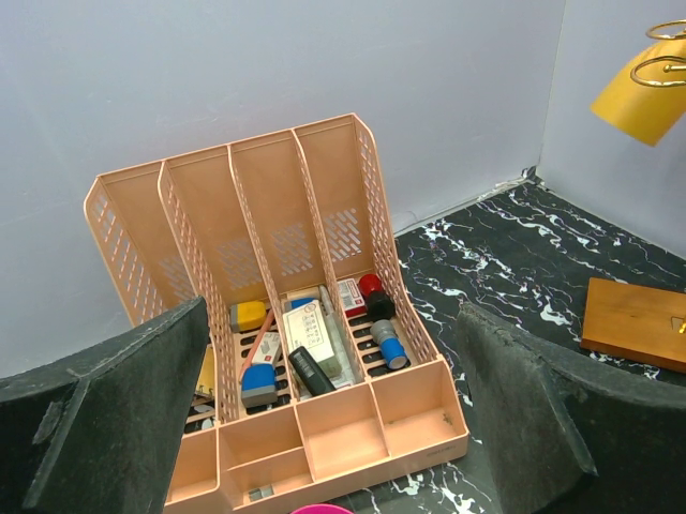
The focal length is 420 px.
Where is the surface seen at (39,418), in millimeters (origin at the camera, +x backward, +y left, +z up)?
(-65, 47, -25)

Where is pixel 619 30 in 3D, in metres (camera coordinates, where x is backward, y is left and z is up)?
(-0.627, -0.429, 0.347)

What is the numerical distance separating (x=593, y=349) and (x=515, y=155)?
467 millimetres

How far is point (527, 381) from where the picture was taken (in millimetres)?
92

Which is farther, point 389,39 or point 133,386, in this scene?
point 389,39

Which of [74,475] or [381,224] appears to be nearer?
[74,475]

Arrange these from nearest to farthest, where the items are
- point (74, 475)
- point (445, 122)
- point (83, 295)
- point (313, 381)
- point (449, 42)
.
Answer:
point (74, 475) < point (313, 381) < point (83, 295) < point (449, 42) < point (445, 122)

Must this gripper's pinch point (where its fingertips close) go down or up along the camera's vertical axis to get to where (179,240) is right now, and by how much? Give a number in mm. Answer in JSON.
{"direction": "up", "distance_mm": 41}

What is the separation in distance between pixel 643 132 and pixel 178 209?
0.515 meters

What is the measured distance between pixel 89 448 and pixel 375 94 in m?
0.658

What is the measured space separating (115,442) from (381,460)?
1.228ft

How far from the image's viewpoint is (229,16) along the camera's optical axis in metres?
0.523

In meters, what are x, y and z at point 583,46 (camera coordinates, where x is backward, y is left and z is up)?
(-0.692, -0.414, 0.356)

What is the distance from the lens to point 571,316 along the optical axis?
563 millimetres

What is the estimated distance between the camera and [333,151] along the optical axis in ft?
1.789

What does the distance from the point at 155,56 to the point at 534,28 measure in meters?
0.607

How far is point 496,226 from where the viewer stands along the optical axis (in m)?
0.745

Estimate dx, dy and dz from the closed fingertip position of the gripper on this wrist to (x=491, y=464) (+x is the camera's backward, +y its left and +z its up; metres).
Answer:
(0.035, -0.044, -0.037)

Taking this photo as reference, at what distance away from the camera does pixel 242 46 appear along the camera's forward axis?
1.791 feet

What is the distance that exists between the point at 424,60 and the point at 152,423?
2.254 feet

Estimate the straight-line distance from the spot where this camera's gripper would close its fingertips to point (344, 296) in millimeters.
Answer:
487

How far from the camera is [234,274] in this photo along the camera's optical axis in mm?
623

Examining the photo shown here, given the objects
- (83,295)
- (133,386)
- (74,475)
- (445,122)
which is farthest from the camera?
(445,122)

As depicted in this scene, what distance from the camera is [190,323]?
0.131 m

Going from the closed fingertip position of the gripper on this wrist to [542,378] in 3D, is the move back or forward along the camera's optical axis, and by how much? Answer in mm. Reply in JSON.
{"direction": "back", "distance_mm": 64}

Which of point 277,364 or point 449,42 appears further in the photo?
point 449,42

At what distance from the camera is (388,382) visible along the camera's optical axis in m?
0.437
